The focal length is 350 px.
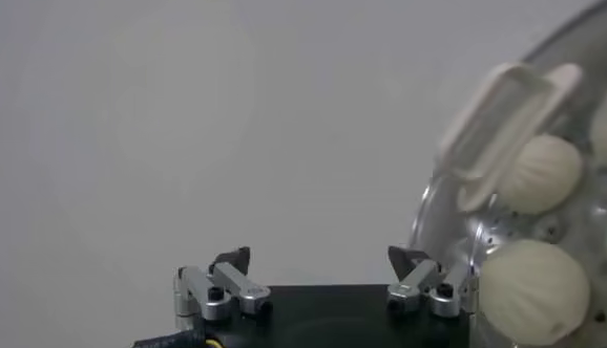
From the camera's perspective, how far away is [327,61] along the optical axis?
20.27 inches

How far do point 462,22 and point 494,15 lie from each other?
46 millimetres

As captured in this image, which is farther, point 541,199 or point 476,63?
point 476,63

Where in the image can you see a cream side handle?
(503,116)

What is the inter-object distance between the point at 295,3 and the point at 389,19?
0.455ft

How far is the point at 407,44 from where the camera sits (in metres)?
0.51

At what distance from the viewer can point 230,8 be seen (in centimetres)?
50.7

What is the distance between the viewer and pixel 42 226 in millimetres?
573

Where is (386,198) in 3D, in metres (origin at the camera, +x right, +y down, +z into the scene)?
(0.135, 0.040, 0.559)

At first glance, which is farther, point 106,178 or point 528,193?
point 106,178

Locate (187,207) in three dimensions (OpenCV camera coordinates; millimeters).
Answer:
(-191, 54, 567)

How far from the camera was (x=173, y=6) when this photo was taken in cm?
50.6

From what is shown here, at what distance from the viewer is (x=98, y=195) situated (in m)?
0.56

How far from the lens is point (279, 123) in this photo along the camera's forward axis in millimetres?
535

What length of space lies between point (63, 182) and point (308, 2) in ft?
1.58

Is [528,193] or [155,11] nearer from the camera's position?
[528,193]

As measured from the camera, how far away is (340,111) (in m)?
0.53

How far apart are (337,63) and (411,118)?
141 millimetres
